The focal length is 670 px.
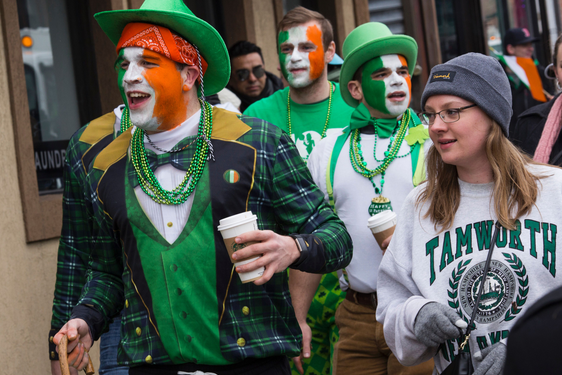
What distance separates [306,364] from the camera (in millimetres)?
4092

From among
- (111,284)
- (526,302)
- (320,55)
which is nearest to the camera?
(526,302)

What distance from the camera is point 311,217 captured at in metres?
2.49

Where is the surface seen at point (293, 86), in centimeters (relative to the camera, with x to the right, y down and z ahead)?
(9, -71, 467)

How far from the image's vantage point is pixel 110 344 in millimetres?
3567

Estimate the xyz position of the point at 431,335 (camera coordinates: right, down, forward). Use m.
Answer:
(0.48, 0.47, 2.16)

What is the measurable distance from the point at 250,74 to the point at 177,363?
3809mm

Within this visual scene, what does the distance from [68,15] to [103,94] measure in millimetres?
666

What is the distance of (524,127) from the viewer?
4380mm

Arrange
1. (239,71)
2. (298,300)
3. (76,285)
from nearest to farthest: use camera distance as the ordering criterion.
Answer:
(76,285), (298,300), (239,71)

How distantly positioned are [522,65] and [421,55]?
1.39m

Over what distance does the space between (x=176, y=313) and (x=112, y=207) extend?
46 cm

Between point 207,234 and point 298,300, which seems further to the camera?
point 298,300

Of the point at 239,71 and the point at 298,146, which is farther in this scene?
the point at 239,71

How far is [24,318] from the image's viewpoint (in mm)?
4119

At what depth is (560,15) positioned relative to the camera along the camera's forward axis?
1480 centimetres

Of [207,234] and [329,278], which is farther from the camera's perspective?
[329,278]

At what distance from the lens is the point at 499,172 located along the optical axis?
2.33 m

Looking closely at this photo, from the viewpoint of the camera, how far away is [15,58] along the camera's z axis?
420cm

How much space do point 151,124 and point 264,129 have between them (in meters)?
0.42

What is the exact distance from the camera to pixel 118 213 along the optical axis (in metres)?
2.43

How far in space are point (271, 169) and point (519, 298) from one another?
3.14ft

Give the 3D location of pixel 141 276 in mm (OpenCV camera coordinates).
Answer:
(-500, 319, 2402)
